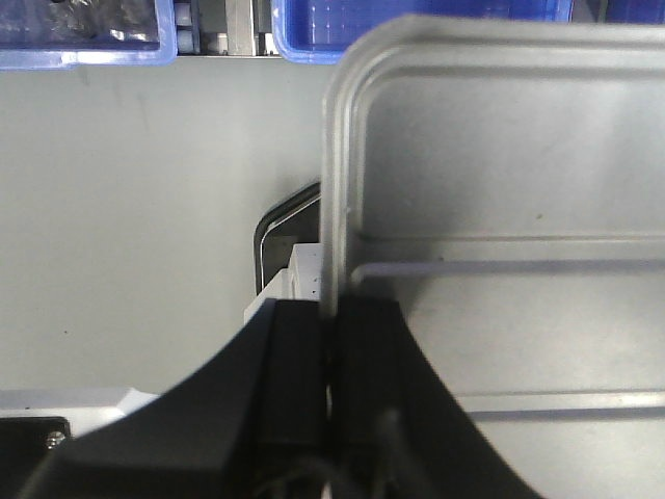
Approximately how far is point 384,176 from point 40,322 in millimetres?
1185

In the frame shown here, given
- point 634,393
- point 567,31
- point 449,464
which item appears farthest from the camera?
point 634,393

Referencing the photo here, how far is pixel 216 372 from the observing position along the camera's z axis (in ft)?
0.287

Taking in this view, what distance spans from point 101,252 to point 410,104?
101.7 centimetres

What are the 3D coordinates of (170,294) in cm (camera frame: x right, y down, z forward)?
(-30.5, 14.0, 104.8)

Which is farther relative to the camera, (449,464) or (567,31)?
(567,31)

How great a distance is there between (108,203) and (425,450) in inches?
40.33

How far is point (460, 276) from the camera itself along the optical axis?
0.398ft

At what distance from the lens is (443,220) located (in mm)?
117

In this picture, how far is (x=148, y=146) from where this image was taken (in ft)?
3.158

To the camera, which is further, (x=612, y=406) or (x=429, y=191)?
(x=612, y=406)

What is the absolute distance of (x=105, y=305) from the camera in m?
1.050

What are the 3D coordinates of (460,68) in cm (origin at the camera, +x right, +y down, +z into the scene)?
(3.1, -3.5, 11.5)

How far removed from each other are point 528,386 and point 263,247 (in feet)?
2.703

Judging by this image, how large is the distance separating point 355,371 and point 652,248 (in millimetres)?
92

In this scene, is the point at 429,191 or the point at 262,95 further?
the point at 262,95

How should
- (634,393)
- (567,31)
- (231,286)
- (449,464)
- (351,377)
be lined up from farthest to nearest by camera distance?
(231,286) > (634,393) > (567,31) > (351,377) > (449,464)

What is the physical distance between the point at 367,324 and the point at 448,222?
0.031m

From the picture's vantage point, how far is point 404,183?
0.377 feet

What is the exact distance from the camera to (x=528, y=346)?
0.431 feet

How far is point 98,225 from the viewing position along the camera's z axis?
1.005 metres

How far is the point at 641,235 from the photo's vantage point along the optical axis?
0.430ft

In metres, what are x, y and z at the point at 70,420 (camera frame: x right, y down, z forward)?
(-0.168, 0.131, 0.346)
